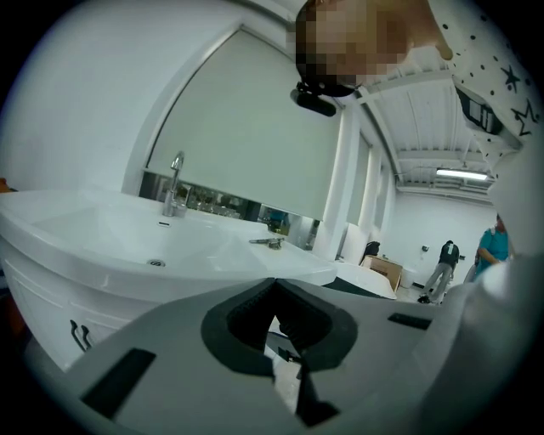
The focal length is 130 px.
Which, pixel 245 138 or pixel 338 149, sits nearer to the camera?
pixel 245 138

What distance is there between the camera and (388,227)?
2.61 metres

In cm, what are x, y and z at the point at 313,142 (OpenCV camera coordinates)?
(38.0, -69.6, 109.0)

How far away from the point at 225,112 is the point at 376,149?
2.49 metres

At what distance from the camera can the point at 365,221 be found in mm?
1803

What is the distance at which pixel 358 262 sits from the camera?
5.708 feet

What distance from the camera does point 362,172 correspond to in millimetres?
1751

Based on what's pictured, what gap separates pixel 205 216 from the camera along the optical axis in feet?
1.85

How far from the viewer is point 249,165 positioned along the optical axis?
0.82m

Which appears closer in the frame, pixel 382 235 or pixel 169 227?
pixel 169 227

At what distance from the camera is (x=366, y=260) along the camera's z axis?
60.54 inches

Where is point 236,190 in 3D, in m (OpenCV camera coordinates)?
(-0.236, -0.162, 0.808)

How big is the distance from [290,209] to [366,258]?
4.753 ft

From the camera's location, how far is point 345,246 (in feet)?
6.48

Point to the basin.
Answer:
(127, 247)

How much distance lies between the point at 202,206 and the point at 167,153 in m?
0.45

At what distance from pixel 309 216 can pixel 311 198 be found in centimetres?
17.2

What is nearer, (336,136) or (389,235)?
(336,136)
